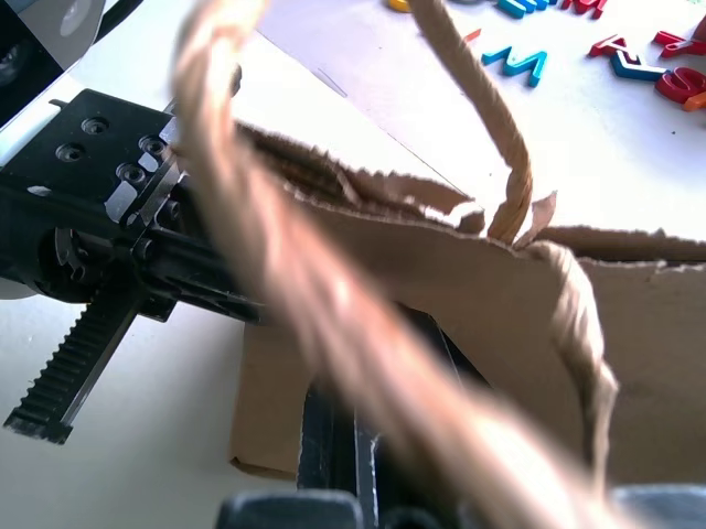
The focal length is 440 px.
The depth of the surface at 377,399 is 0.057 meters.
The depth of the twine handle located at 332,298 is 0.062 meters.
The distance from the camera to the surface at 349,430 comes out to 0.061 meters.
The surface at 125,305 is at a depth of 0.105 meters.
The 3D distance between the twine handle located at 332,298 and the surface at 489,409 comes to 0.026 meters.
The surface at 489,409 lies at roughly 0.057 meters from the camera.
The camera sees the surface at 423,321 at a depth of 0.075 meters.
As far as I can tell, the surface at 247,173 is 0.073 meters from the camera.
